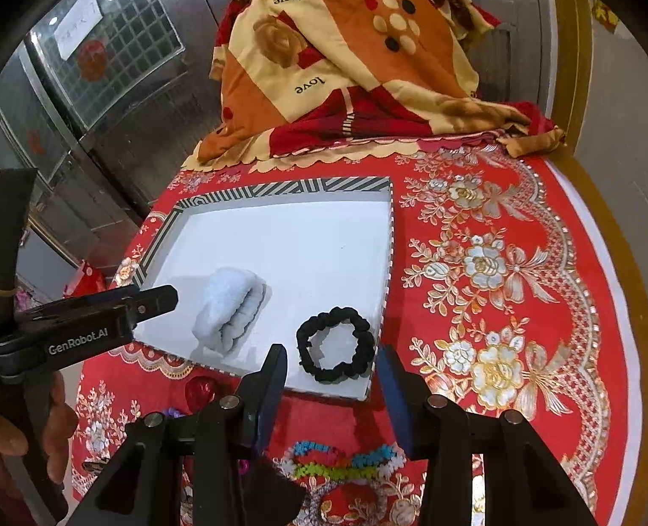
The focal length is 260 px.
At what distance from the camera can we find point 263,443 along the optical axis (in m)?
0.067

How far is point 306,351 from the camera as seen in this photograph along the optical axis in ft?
0.662

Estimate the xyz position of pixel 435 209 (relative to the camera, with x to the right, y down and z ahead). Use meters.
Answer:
(0.129, -0.064, 0.281)

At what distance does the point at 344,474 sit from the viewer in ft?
0.496

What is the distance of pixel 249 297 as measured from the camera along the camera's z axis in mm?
246

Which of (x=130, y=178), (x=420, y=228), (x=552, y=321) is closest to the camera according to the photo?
(x=552, y=321)

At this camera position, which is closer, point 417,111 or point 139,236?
point 417,111

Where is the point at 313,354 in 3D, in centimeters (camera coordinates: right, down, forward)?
(-0.9, 7.9, 21.6)

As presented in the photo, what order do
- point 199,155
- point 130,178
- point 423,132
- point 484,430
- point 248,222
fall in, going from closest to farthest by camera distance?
point 484,430
point 248,222
point 423,132
point 199,155
point 130,178

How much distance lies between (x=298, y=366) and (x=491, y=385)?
167 mm

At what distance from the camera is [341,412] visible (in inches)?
7.22

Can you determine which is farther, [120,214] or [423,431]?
[120,214]

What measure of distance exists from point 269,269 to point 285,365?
0.180 meters

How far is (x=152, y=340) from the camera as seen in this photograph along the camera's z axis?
0.270 m

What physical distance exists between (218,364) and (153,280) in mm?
192

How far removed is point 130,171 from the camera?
867mm

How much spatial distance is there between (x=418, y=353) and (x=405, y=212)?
162mm

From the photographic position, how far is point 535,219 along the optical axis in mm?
238

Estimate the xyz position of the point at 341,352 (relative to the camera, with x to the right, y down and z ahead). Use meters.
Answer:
(0.015, 0.075, 0.211)

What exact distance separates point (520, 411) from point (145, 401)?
38.4 centimetres

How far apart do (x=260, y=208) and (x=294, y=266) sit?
0.122 m

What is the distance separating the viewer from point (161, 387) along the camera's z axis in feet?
0.760

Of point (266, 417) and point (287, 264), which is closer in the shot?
point (266, 417)
